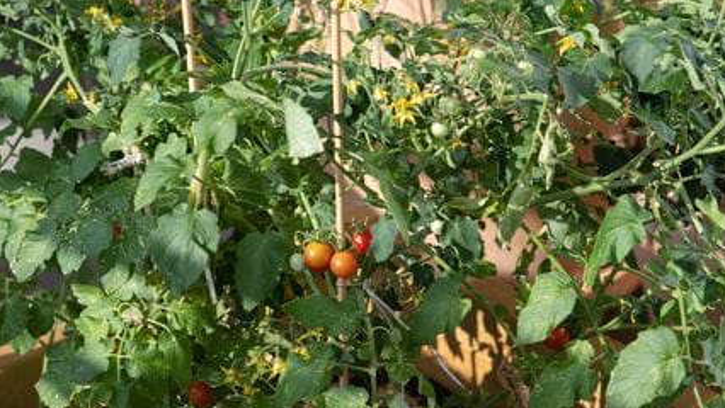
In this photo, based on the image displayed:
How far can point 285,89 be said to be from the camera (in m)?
1.35

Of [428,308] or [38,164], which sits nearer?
[428,308]

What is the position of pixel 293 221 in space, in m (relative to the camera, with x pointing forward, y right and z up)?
(1.32, -0.06, -0.02)

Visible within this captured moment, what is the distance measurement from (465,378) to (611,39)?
655 mm

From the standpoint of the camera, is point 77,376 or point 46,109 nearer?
point 77,376

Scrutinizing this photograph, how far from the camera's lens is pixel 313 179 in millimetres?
1346

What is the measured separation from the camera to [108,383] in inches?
48.7

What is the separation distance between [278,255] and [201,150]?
0.13m

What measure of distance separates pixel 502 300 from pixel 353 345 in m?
0.46

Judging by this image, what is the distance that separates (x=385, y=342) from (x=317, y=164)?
18 cm

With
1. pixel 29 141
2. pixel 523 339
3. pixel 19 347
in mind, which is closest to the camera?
pixel 523 339

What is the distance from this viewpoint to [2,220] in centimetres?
139

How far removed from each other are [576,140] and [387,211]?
23cm

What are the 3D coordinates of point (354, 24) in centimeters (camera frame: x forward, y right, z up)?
(216, -1, 27)

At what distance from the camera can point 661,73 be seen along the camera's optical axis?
113 centimetres

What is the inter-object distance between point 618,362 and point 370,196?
0.27m

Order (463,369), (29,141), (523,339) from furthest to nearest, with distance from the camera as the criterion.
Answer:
(29,141), (463,369), (523,339)

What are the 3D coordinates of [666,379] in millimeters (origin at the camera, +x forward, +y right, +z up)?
(1137, 244, -141)

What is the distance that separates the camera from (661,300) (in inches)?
54.9

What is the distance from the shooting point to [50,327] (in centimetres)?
145

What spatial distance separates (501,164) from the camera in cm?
135

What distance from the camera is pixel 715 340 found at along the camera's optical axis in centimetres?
114

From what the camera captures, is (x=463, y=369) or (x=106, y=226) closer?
(x=106, y=226)
